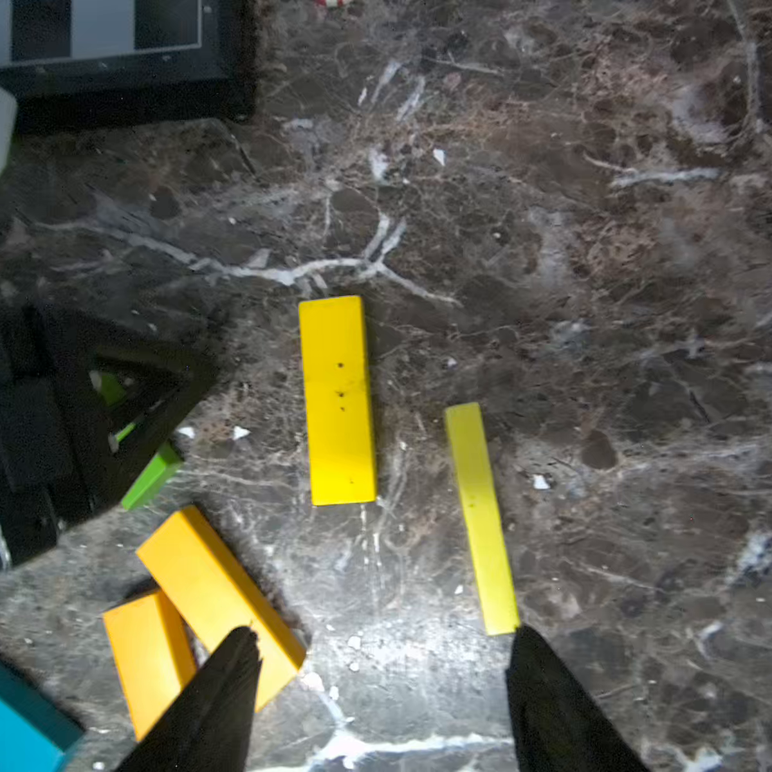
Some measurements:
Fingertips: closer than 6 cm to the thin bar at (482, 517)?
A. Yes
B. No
B.
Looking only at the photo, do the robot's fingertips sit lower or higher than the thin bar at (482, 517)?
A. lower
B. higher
A.
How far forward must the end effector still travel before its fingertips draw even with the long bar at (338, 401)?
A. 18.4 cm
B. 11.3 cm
B.
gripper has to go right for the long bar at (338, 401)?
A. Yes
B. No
B.
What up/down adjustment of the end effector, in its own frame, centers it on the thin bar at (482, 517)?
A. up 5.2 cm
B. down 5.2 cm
B.
